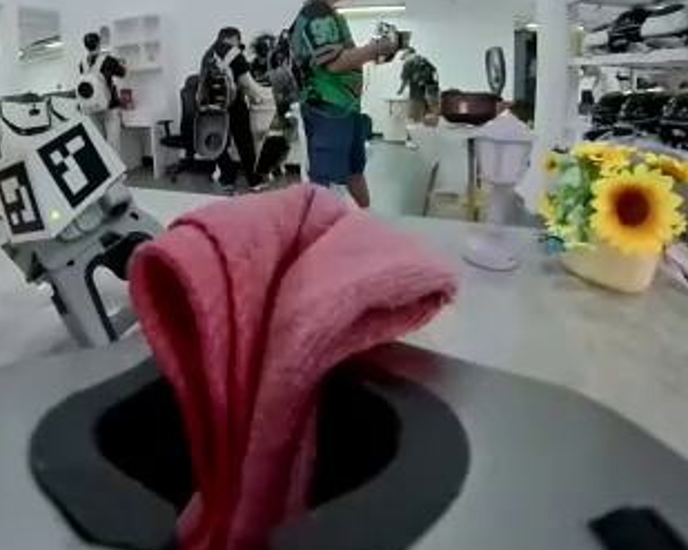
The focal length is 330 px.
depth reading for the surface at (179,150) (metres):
3.3
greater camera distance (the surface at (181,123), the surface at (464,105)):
surface at (181,123)
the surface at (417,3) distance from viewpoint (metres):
3.8
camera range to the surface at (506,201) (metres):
0.4
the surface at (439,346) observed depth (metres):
0.3
